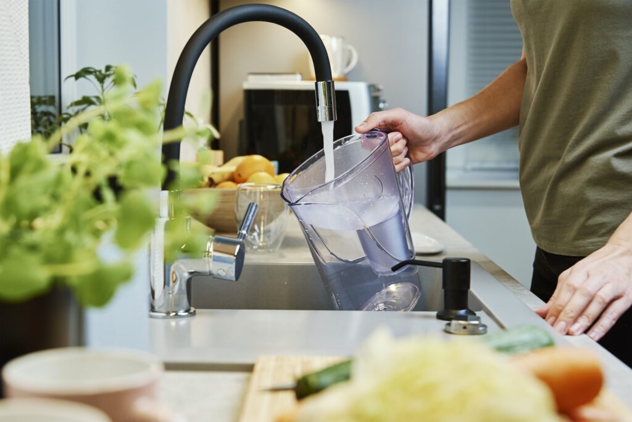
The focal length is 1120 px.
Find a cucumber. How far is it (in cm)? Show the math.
Position in the image: (494, 340)
Endpoints: (296, 384), (548, 335)
Apparent size = √((548 − 296)² + (384 − 335)²) = 257 px
Physical size ≈ 22.9 cm
Depth = focal length × physical size ÷ apparent size = 1120 × 22.9 ÷ 257 = 99.8 cm
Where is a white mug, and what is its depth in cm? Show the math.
Position in the image: (337, 56)
Endpoints: (308, 61), (357, 52)
Apparent size = √((357 − 308)² + (61 − 52)²) = 50 px
Physical size ≈ 13.2 cm
Depth = focal length × physical size ÷ apparent size = 1120 × 13.2 ÷ 50 = 295.7 cm
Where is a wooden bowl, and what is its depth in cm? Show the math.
Position in the image: (220, 211)
Endpoints: (203, 187), (234, 234)
Apparent size = √((234 − 203)² + (234 − 187)²) = 56 px
Physical size ≈ 9.5 cm
Depth = focal length × physical size ÷ apparent size = 1120 × 9.5 ÷ 56 = 190.0 cm
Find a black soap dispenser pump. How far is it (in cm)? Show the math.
Position in the image: (450, 286)
Endpoints: (434, 261), (471, 318)
Apparent size = √((471 − 434)² + (318 − 261)²) = 68 px
Physical size ≈ 7.7 cm
Depth = focal length × physical size ÷ apparent size = 1120 × 7.7 ÷ 68 = 126.8 cm
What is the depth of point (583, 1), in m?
1.622
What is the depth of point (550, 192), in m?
1.727
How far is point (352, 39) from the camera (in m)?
3.129
